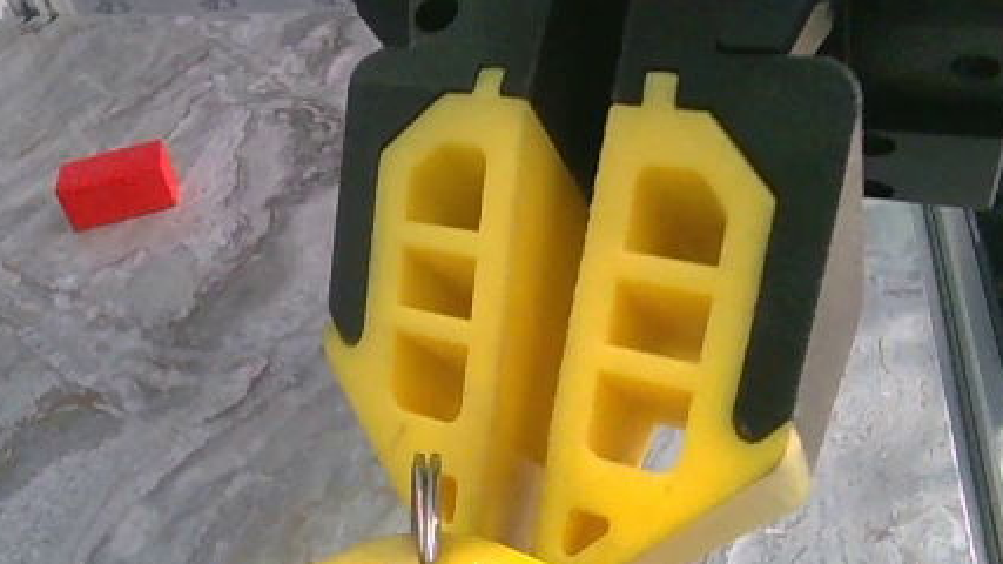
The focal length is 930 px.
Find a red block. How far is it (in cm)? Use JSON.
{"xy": [118, 184], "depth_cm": 50.7}
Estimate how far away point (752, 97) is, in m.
0.097
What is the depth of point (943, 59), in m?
0.116
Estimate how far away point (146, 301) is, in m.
0.457
